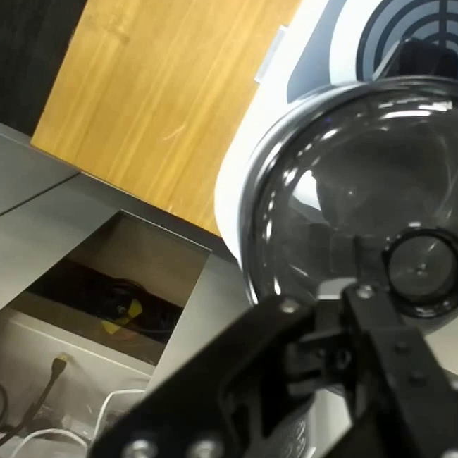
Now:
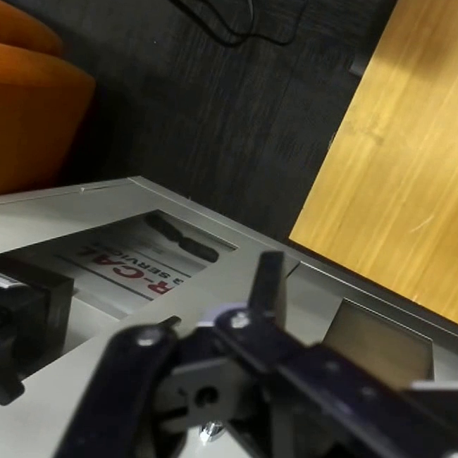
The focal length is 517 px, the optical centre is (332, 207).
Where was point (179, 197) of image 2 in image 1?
out of view
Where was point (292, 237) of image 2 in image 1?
[33, 141]
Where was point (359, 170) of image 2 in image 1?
[104, 72]
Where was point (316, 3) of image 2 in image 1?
out of view
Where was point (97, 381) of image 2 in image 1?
on the gripper
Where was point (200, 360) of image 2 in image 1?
on the gripper
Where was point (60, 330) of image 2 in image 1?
out of view
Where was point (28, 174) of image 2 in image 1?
out of view
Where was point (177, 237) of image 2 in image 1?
out of view
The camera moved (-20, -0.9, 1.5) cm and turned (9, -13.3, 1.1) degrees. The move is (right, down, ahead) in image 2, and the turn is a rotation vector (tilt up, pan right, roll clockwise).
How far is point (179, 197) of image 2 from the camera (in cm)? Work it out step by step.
Same point in image 1: out of view, so can't triangulate
Depth by eye: about 132.1 cm
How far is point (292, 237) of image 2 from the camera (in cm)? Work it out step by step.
Same point in image 1: (33, 141)
Lens distortion: small
With the camera's turn undone = (33, 141) rotated by (-9, 13.3, -1.1) degrees = (178, 229)
Disparity in x = 178 - 292 = -114 px
Pixels from centre = 178 - 332 = -154 px
Depth = (focal length * move right - pixels from centre * move ahead) / disparity = (517 * (-20) - (-154) * 1.5) / (-114) = (-10340 - (-231)) / (-114) = -10109 / (-114) = 88.7 cm
